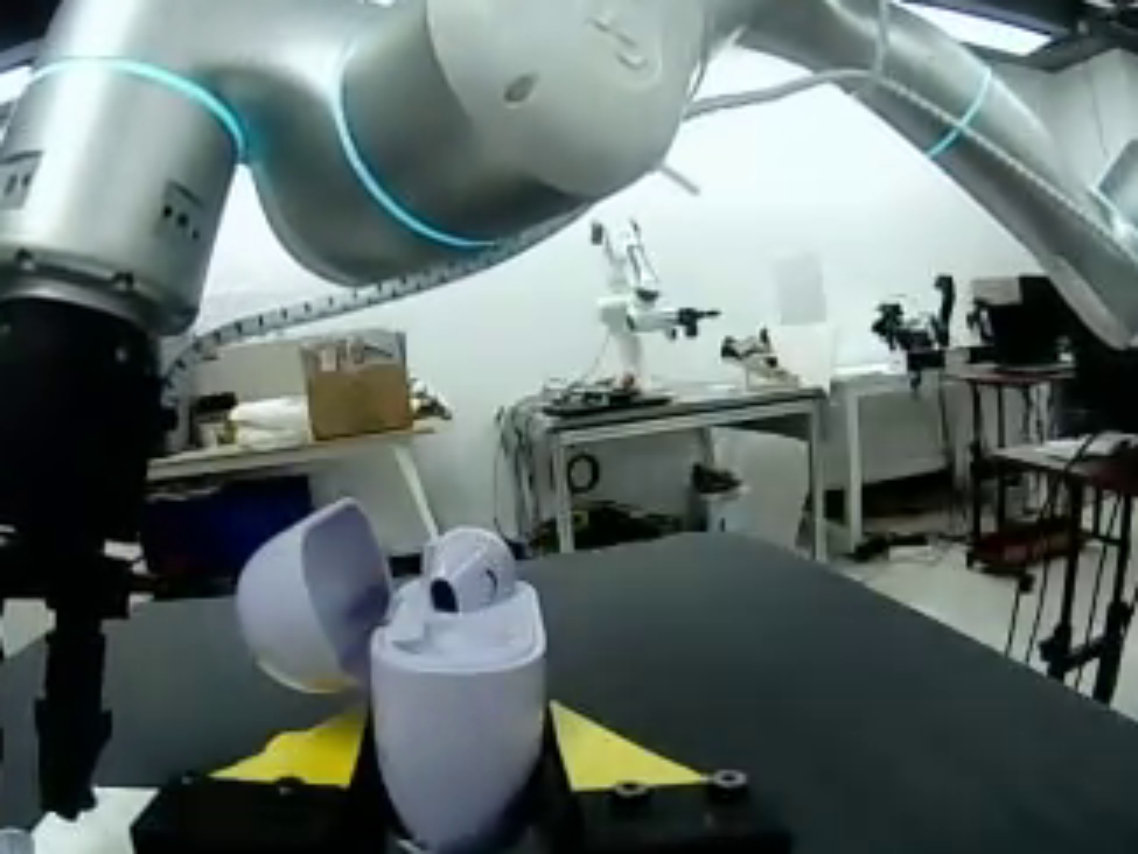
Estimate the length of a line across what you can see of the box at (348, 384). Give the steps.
Physical size ≈ 34.3 cm
Edges: (305, 390), (406, 377)
Size in pixels = √((406 - 305)² + (390 - 377)²) = 102 px
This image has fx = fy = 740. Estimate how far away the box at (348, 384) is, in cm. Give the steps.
Depth = focal length × physical size / size in pixels = 740 × 34.3 / 102 = 248.8 cm
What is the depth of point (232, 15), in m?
0.23
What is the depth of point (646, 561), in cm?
64.7
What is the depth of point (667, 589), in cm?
56.3
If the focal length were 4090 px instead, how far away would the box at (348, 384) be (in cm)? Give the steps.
Depth = focal length × physical size / size in pixels = 4090 × 34.3 / 102 = 1375.4 cm
